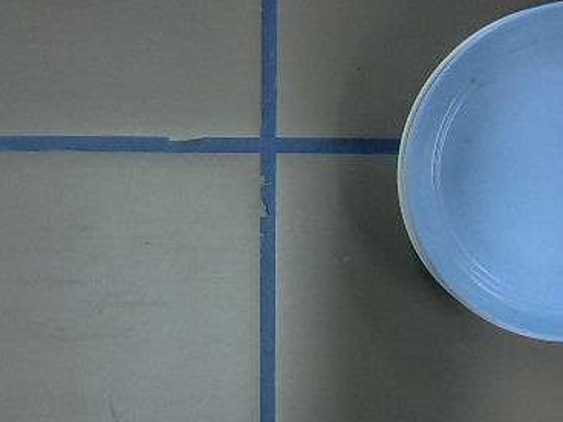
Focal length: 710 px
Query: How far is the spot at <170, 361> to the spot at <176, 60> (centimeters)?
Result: About 20.1 cm
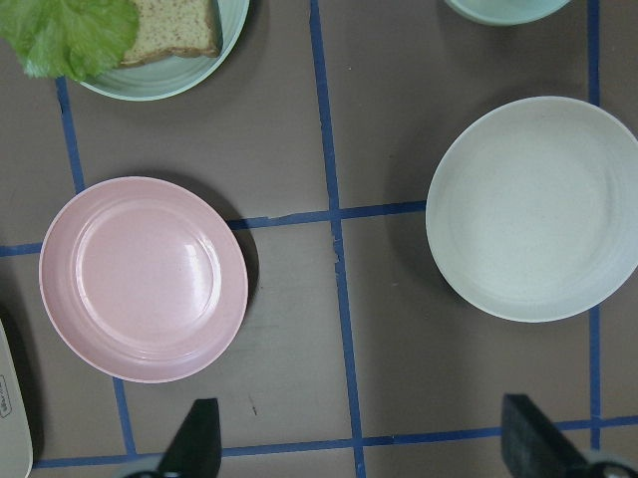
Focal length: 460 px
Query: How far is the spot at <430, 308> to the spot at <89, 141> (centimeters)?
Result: About 37.0 cm
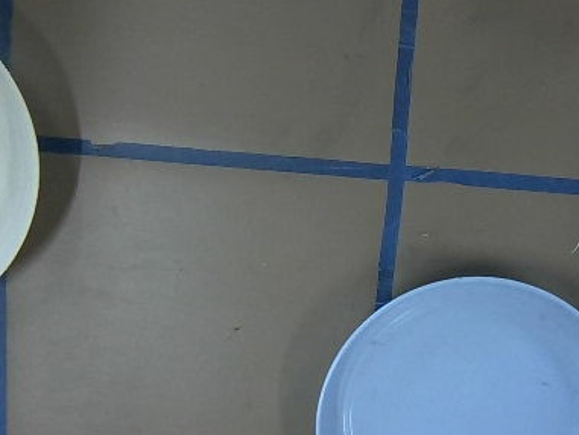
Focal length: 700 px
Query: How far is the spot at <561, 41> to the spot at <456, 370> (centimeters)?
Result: About 22.0 cm
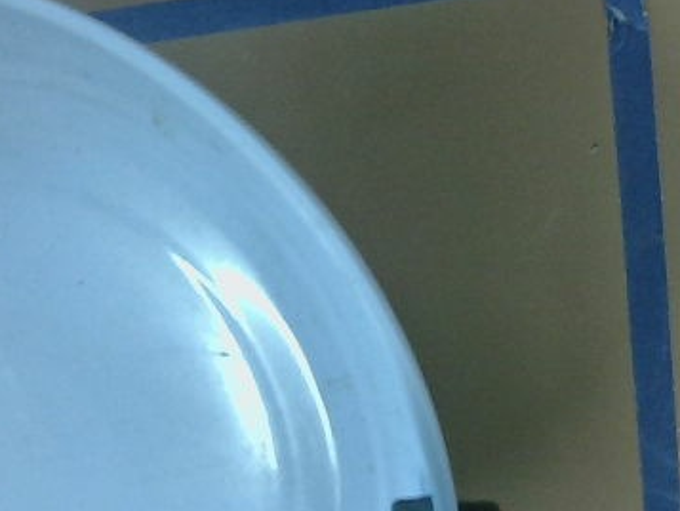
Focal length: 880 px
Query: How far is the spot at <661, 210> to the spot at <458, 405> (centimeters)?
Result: About 7.4 cm
